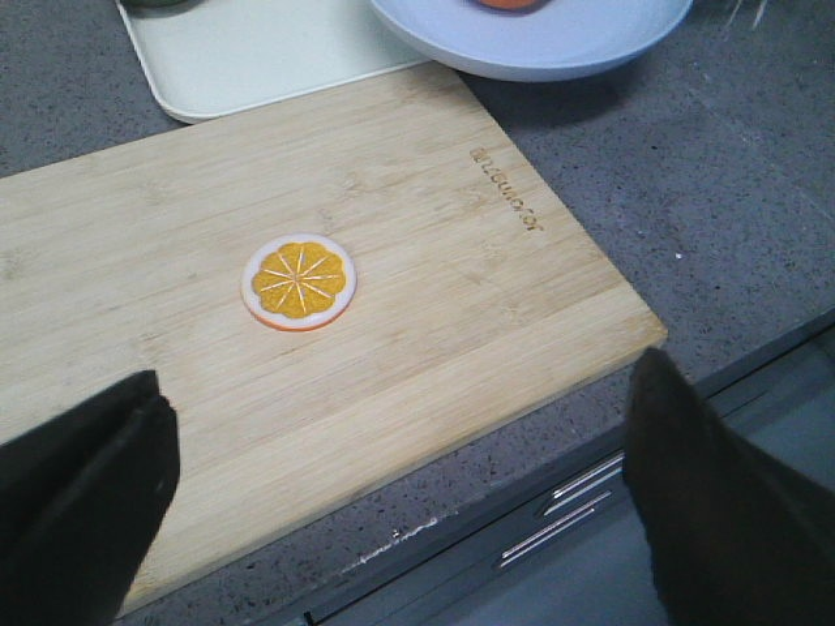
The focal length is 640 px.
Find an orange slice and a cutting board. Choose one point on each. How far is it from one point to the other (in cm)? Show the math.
Orange slice: at (300, 277), depth ≈ 32.4 cm
Cutting board: at (488, 309), depth ≈ 32.5 cm
Gap in the image plane ≈ 9.7 cm
Depth gap = 32.5 − 32.4 = 0.1 cm
Total distance = √(gap in the image plane² + depth gap²) = √(9.7² + 0.1²) = 9.7 cm
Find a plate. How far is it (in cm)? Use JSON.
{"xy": [564, 39], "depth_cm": 42.4}
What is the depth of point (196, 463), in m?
0.271
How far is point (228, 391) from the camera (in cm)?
29.0
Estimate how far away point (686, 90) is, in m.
0.453
